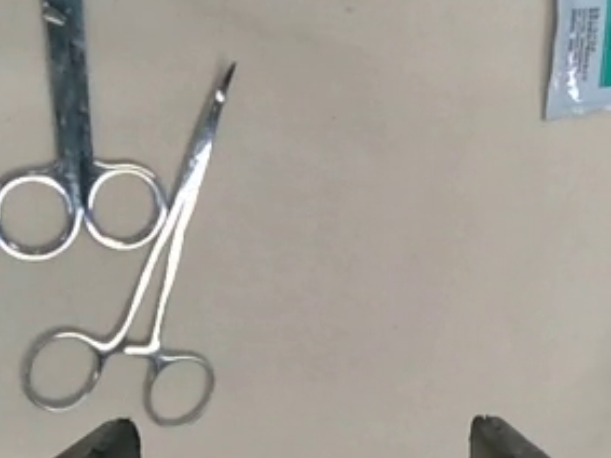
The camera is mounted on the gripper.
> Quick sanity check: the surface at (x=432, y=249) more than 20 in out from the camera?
No
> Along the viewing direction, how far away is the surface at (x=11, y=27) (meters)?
0.240 m
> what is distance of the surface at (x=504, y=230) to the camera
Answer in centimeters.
32.5 cm
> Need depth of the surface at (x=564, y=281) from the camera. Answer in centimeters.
34.5 cm
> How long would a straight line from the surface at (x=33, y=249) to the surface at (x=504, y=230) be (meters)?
0.172 m
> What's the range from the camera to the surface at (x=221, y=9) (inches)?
10.2 in
